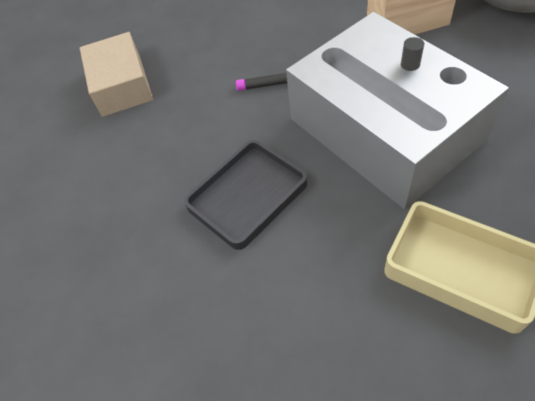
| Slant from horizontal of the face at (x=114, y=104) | 90° |
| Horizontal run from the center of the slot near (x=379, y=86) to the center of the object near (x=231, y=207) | 5 inches |
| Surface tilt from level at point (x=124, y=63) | 0° |
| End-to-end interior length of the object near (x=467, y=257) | 4 inches |
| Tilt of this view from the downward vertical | 34° |
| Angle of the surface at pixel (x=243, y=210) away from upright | 90° |
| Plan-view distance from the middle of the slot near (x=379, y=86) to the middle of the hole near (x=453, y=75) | 2 inches |
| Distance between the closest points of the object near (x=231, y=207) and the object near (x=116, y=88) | 5 inches |
